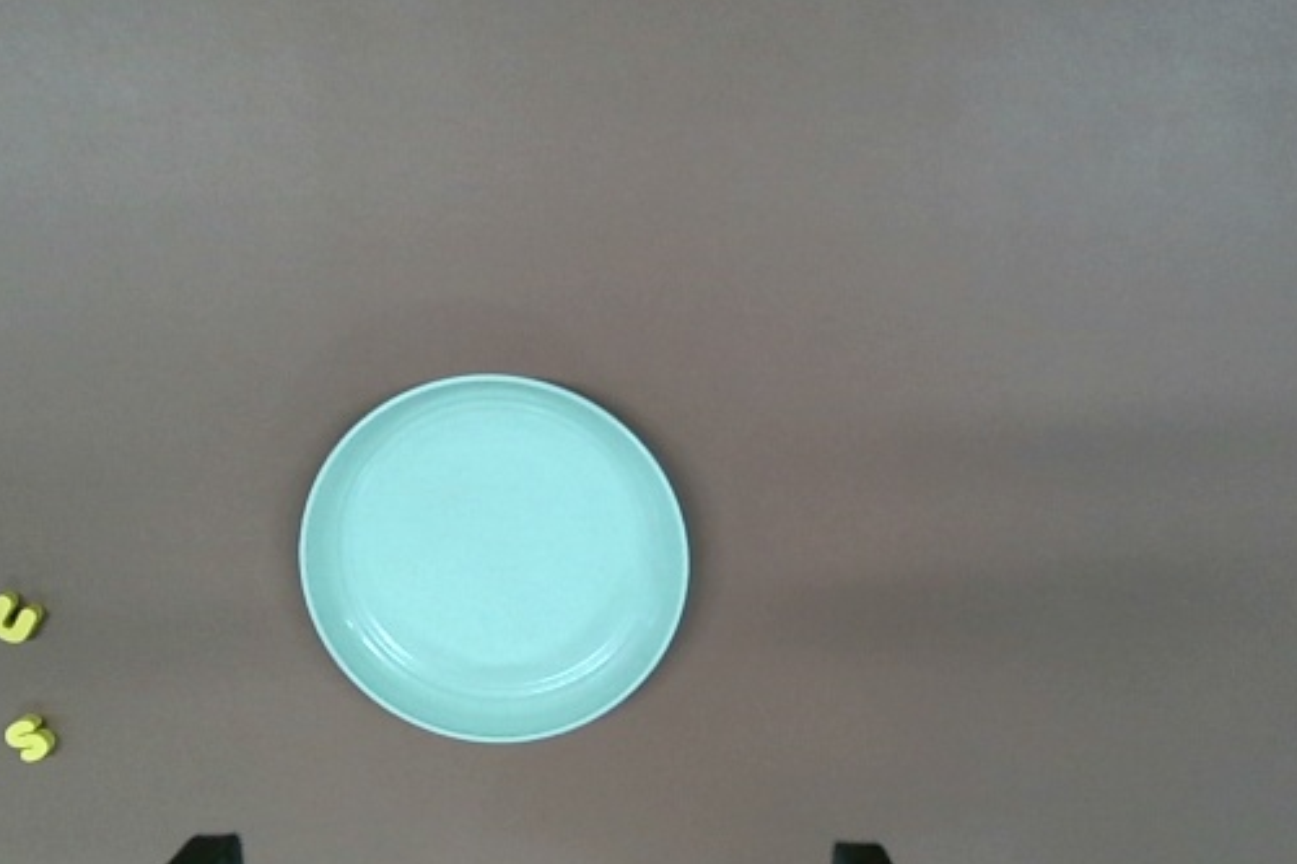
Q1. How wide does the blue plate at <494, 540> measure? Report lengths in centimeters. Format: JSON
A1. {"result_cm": 19.8}

